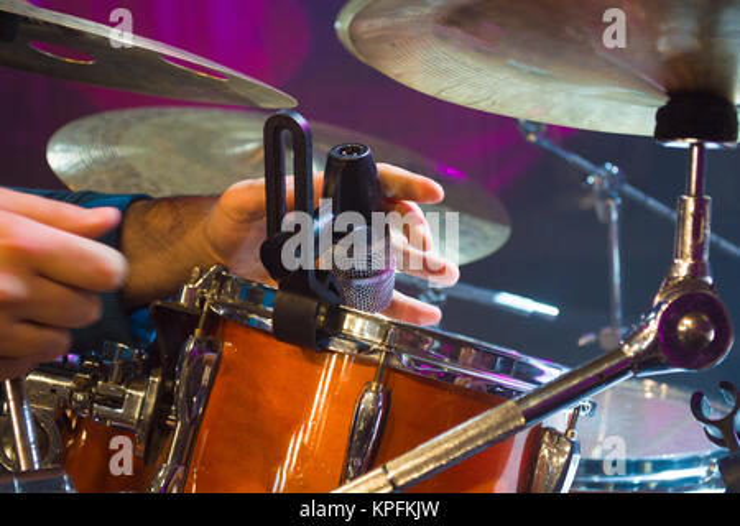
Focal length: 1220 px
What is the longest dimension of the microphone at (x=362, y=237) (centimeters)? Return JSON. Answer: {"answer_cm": 11.5}
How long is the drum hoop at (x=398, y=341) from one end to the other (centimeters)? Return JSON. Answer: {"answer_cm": 26.1}
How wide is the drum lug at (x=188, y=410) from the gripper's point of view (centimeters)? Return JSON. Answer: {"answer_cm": 2.2}
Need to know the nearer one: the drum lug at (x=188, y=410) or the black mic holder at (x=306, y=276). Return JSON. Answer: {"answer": "black mic holder"}
